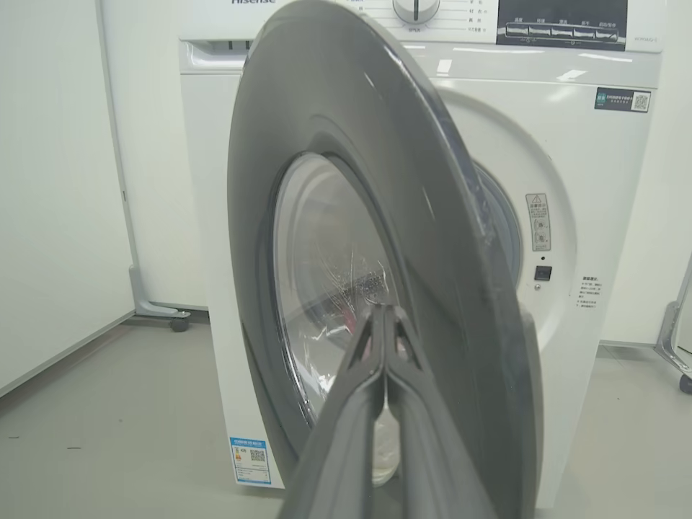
Depth estimate for the spot at pixel (81, 57), please.
(a) 86 cm
(b) 139 cm
=> a
nearer the camera? the spot at pixel (535, 111) or the spot at pixel (117, 492)
(a) the spot at pixel (117, 492)
(b) the spot at pixel (535, 111)
=> b
What's the distance between the spot at pixel (599, 379) and the spot at pixel (81, 57)?
(a) 162 cm
(b) 254 cm
=> a
I want to know how far the washing machine near (608, 181) is from the camera.
(a) 39 cm
(b) 24 cm
(c) 62 cm
=> a
Please report the distance between the lens and the spot at pixel (31, 83).
(a) 138 cm
(b) 77 cm
(c) 248 cm
=> b
Compare the spot at pixel (148, 277) with the spot at pixel (581, 500): which one is closer to the camera?
(a) the spot at pixel (148, 277)
(b) the spot at pixel (581, 500)
=> b
